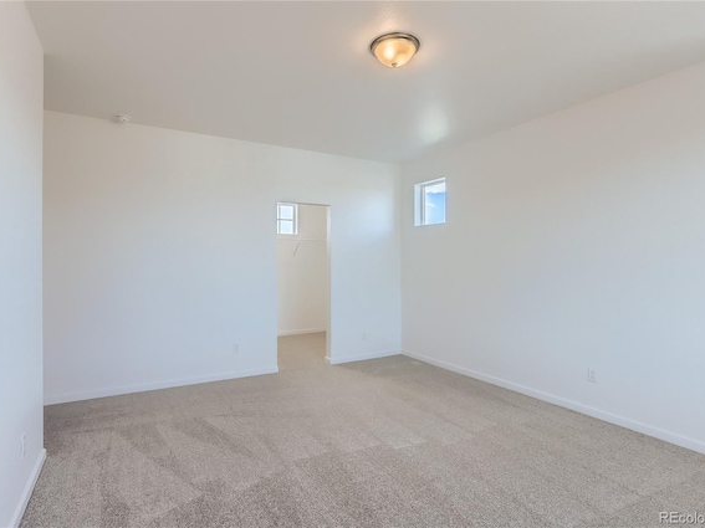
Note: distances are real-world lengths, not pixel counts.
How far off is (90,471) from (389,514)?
71.5 inches

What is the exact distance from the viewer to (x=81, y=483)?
2.29 m

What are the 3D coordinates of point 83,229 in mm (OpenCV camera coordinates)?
(-2505, -324, 3719)

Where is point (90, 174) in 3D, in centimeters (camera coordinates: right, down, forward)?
(-246, -84, 374)

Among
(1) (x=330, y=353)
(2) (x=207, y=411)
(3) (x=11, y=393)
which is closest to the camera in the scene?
(3) (x=11, y=393)

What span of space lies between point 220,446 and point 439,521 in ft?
5.04

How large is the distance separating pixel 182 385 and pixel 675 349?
14.0ft

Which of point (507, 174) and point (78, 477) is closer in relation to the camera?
point (78, 477)

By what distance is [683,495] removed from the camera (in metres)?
2.31

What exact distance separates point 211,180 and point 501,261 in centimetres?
318

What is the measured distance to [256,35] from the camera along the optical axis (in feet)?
7.92

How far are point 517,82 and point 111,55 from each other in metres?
2.86

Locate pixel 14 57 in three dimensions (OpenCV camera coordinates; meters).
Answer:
(-1.67, -1.02, 1.95)

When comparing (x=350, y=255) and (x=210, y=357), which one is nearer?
(x=210, y=357)

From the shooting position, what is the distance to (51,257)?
141 inches

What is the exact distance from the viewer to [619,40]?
2522 millimetres

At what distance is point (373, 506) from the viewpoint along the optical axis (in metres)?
2.14

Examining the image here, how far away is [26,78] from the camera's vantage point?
2175 millimetres

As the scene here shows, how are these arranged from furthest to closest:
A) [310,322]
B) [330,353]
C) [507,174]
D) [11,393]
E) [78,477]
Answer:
1. [310,322]
2. [330,353]
3. [507,174]
4. [78,477]
5. [11,393]

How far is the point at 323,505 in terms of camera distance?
7.02ft

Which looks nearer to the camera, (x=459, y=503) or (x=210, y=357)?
(x=459, y=503)

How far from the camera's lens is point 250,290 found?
4556 millimetres

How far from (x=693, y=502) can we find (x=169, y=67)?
4115 millimetres
